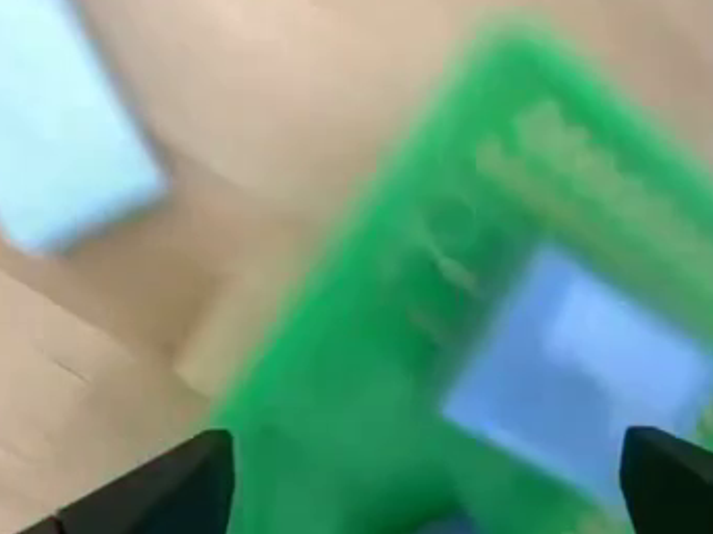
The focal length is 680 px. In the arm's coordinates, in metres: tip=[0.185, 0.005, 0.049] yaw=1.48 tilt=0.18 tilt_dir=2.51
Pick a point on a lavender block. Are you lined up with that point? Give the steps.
Lavender block: at (585, 368)
Spot straight below the gripper: (392, 364)
Gap right in the image ≈ 0.040 m
Gap up in the image ≈ 0.006 m
Image right, in the arm's axes = (cos(yaw), sin(yaw)) = (cos(1.48), sin(1.48)) = (0.091, 0.996)
Image up, in the arm's axes = (-sin(yaw), cos(yaw)) = (-0.996, 0.091)
Move = gap right × image right + gap up × image up = 0.040 × (0.091, 0.996) + 0.006 × (-0.996, 0.091) = (-0.002, 0.040) m
Goal = tip + move = (0.185, 0.005) + (-0.002, 0.040) = (0.183, 0.045) m
Length of the move = √((-0.002)² + 0.040²) = 0.040 m
Lined up (within 0.02 m)? 0.040 ≥ 0.02, so no
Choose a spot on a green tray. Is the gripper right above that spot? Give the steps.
Green tray: at (337, 431)
Spot straight below the gripper: (392, 364)
Gap right in the image ≈ -0.013 m
Gap up in the image ≈ -0.017 m
Image right, in the arm's axes = (cos(yaw), sin(yaw)) = (cos(1.48), sin(1.48)) = (0.091, 0.996)
Image up, in the arm's axes = (-sin(yaw), cos(yaw)) = (-0.996, 0.091)
Move = gap right × image right + gap up × image up = -0.013 × (0.091, 0.996) + (-0.017) × (-0.996, 0.091) = (0.016, -0.014) m
Goal = tip + move = (0.185, 0.005) + (0.016, -0.014) = (0.201, -0.009) m
Length of the move = √(0.016² + (-0.014)²) = 0.021 m
Lined up (within 0.02 m)? 0.021 ≥ 0.02, so no
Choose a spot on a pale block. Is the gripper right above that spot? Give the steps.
Pale block: at (13, 98)
Spot straight below the gripper: (392, 364)
Gap right in the image ≈ -0.080 m
Gap up in the image ≈ 0.061 m
Image right, in the arm's axes = (cos(yaw), sin(yaw)) = (cos(1.48), sin(1.48)) = (0.091, 0.996)
Image up, in the arm's axes = (-sin(yaw), cos(yaw)) = (-0.996, 0.091)
Move = gap right × image right + gap up × image up = -0.080 × (0.091, 0.996) + 0.061 × (-0.996, 0.091) = (-0.068, -0.074) m
Goal = tip + move = (0.185, 0.005) + (-0.068, -0.074) = (0.117, -0.069) m
Length of the move = √((-0.068)² + (-0.074)²) = 0.100 m
Lined up (within 0.02 m)? 0.100 ≥ 0.02, so no
